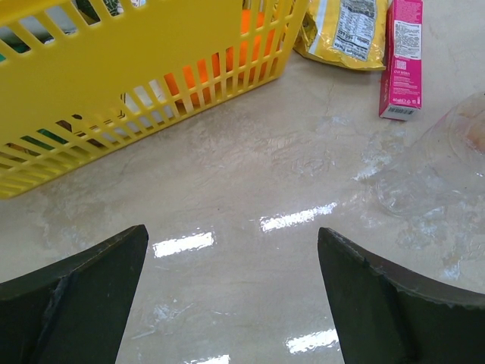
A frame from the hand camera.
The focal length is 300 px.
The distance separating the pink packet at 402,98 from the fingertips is 29 centimeters.
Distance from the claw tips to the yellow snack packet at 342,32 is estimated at 32 centimeters.
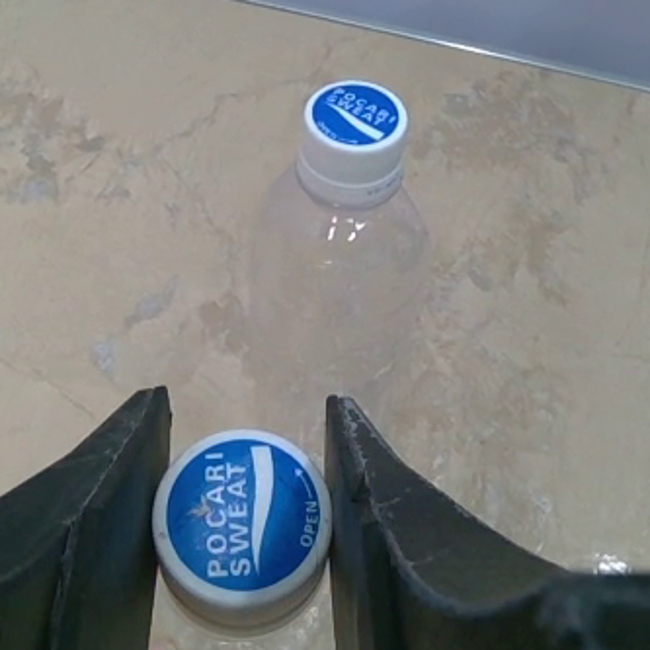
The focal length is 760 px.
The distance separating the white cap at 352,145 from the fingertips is 9 centimeters.
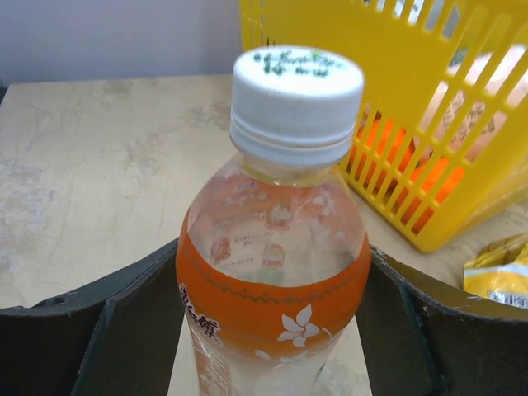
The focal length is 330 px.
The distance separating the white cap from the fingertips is 9 centimeters.
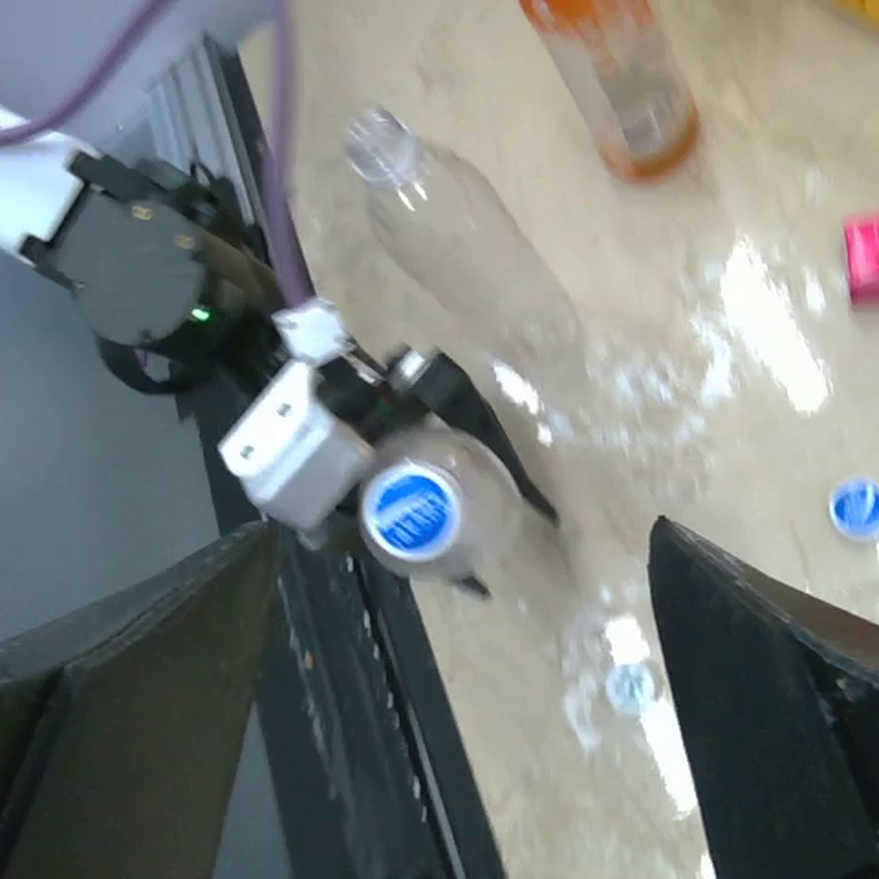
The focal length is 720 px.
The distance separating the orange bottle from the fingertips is 32 centimeters.
